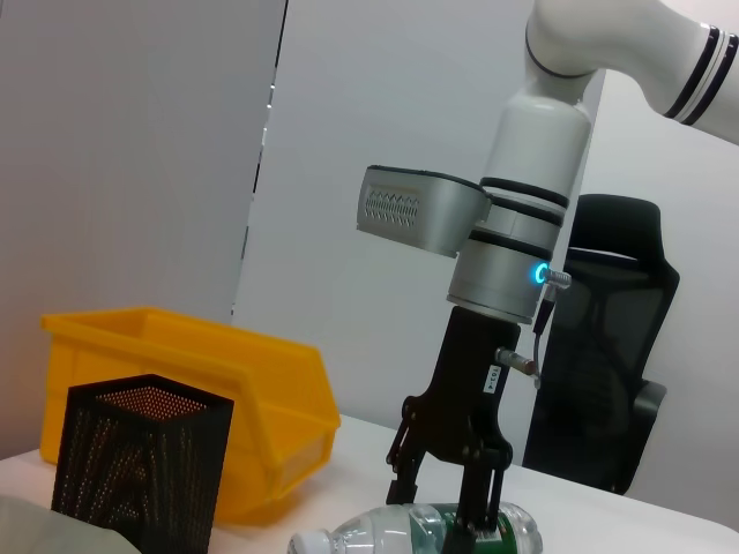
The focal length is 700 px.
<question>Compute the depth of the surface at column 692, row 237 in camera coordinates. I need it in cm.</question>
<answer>about 229.0 cm</answer>
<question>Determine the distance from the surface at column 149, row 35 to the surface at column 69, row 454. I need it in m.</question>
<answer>about 0.426 m</answer>
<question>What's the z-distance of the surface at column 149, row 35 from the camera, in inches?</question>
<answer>about 26.6 in</answer>
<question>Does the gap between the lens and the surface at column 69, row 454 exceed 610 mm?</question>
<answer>no</answer>
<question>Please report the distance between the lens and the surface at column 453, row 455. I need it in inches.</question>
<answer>about 18.1 in</answer>
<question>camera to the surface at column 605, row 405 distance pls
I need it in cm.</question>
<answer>about 217.7 cm</answer>
